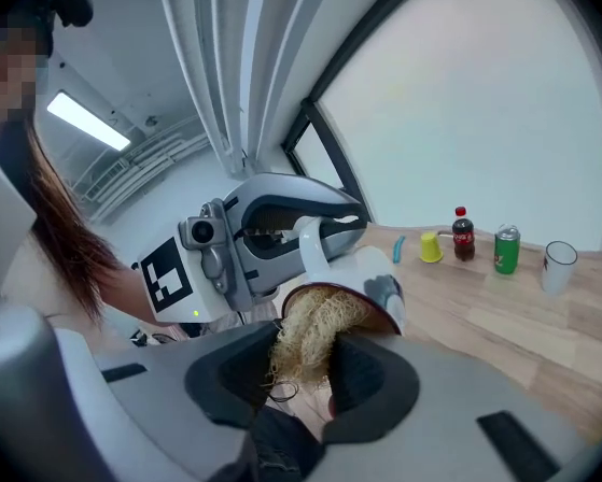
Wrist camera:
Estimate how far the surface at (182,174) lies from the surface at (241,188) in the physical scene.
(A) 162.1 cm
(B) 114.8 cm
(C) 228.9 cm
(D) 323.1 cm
(D) 323.1 cm

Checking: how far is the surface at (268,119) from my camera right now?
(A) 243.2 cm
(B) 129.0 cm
(B) 129.0 cm

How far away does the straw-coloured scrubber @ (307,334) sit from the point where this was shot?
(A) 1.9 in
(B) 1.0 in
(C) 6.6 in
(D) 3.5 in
(D) 3.5 in

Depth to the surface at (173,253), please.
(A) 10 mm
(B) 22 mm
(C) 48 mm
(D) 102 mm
(D) 102 mm

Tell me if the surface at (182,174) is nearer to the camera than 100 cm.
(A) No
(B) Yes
(A) No

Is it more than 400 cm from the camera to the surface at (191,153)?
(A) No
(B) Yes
(A) No

